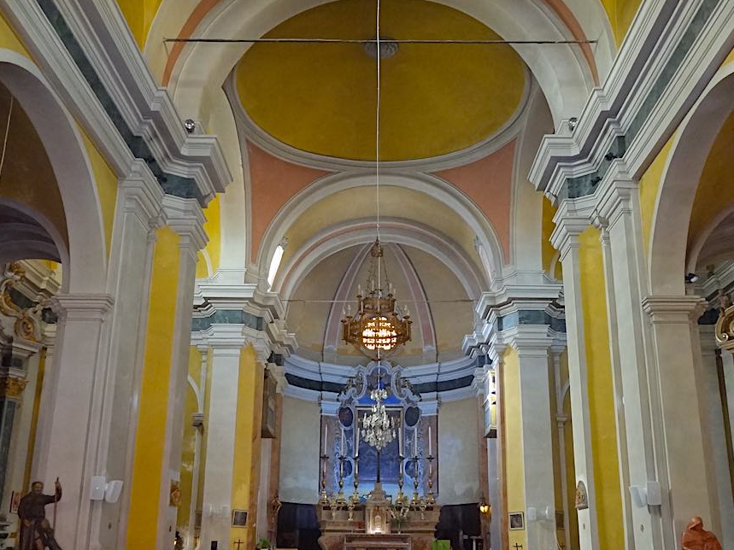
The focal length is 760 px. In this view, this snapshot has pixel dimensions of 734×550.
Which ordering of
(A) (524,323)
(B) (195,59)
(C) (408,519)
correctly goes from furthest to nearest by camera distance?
(C) (408,519), (A) (524,323), (B) (195,59)

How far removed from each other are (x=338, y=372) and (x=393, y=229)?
20.9 ft

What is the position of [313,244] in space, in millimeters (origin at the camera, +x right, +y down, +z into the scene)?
(-1308, -723, 18648)

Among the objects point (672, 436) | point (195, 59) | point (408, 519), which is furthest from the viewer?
point (408, 519)

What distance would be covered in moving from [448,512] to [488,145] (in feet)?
37.6

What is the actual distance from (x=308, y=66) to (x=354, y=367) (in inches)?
461

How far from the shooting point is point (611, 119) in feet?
28.0

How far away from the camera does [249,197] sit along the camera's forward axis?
15.5m

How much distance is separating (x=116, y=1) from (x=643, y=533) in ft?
24.4

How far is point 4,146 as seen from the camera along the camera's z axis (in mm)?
7388

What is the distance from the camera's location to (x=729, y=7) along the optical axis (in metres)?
5.96

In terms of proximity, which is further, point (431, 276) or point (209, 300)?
point (431, 276)

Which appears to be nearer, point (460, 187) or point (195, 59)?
point (195, 59)

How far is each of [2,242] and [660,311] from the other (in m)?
8.53

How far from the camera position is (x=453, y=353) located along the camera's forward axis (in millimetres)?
23400

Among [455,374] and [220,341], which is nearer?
[220,341]

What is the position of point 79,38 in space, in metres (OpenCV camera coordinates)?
(-2.62, -2.14, 7.13)

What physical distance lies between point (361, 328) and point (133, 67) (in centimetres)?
625

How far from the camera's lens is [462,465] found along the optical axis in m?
22.2

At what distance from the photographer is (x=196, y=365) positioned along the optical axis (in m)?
16.0

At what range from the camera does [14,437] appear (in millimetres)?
13182

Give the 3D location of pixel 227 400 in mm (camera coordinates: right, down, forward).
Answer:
(-2677, 2428, 14558)

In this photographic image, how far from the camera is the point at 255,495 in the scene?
1519cm
